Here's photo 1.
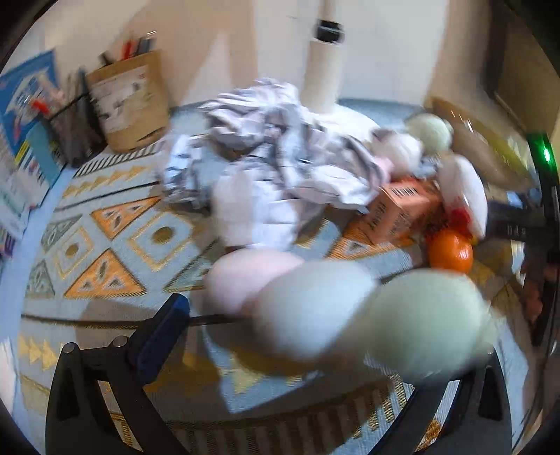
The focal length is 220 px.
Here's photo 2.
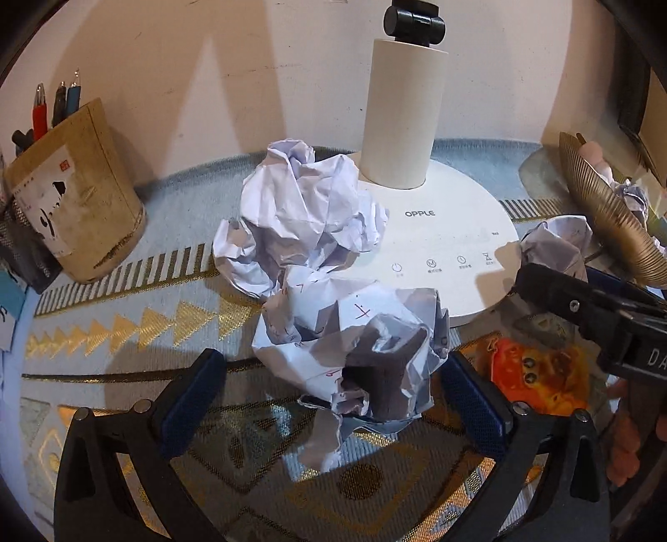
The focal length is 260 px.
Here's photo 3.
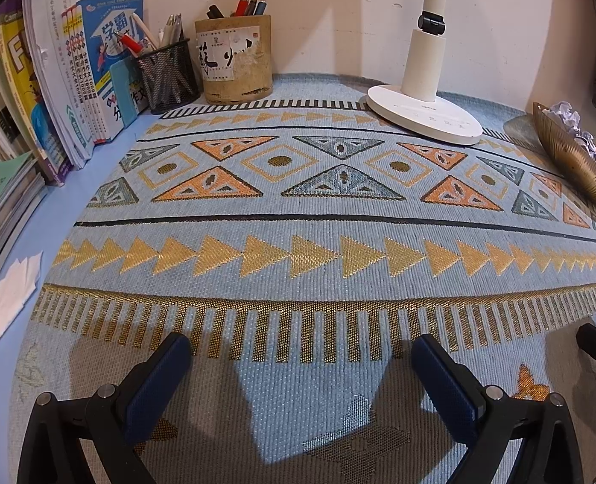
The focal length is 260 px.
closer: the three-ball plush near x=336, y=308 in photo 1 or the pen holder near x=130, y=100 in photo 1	the three-ball plush
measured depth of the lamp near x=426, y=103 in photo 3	295 mm
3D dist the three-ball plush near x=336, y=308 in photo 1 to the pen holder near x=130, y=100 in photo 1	281 mm
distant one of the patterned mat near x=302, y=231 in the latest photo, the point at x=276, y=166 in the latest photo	the point at x=276, y=166 in the latest photo
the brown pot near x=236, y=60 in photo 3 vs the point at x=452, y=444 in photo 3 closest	the point at x=452, y=444 in photo 3
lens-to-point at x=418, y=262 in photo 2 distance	133 mm
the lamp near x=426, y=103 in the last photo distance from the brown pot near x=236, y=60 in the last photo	254 mm
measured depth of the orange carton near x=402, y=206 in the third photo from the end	119 mm
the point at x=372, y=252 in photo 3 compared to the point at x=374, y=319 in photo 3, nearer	the point at x=374, y=319 in photo 3
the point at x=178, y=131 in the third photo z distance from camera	267 mm
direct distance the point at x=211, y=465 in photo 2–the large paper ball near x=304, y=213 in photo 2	120 mm
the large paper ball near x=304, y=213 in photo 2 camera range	98 mm
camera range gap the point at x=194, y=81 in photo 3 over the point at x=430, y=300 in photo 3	192 mm
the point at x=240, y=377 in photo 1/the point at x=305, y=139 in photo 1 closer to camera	the point at x=240, y=377 in photo 1
